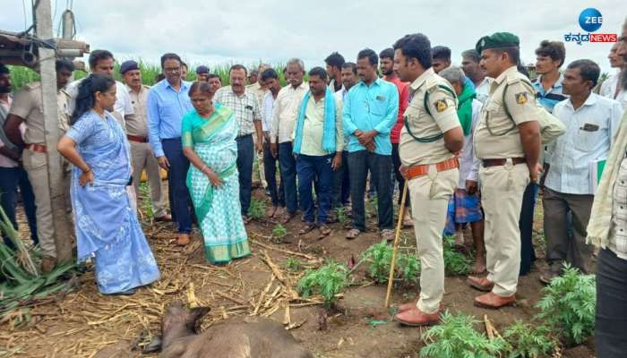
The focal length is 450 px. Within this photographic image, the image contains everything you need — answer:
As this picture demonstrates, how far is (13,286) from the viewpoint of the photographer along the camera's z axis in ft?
13.3

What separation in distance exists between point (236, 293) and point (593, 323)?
2.91m

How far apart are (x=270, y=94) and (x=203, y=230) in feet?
9.21

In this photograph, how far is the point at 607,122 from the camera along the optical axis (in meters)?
3.83

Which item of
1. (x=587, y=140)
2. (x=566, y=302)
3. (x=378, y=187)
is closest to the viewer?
(x=566, y=302)

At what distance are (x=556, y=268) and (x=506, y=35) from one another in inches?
87.5

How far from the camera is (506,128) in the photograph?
11.4 ft

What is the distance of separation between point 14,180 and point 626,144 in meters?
5.15

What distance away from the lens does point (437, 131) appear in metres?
3.28

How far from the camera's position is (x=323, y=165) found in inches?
229

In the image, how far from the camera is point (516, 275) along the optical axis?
365 centimetres

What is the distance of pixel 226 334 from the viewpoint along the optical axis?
261 centimetres

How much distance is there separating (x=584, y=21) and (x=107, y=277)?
730 cm

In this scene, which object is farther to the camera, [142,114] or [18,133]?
[142,114]

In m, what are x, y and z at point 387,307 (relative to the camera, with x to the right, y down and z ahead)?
(0.63, 1.09, 3.81)

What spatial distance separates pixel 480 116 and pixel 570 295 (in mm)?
1505

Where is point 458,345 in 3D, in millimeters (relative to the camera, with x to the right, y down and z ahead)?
(893, 1025, 2771)

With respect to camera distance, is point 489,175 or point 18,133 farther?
point 18,133

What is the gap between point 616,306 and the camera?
1.88 m

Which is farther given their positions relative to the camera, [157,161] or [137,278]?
[157,161]

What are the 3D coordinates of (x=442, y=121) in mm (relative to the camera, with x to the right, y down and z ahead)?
(915, -408, 3174)

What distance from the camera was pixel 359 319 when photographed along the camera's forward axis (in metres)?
3.67

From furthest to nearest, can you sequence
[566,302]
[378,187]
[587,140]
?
[378,187] → [587,140] → [566,302]
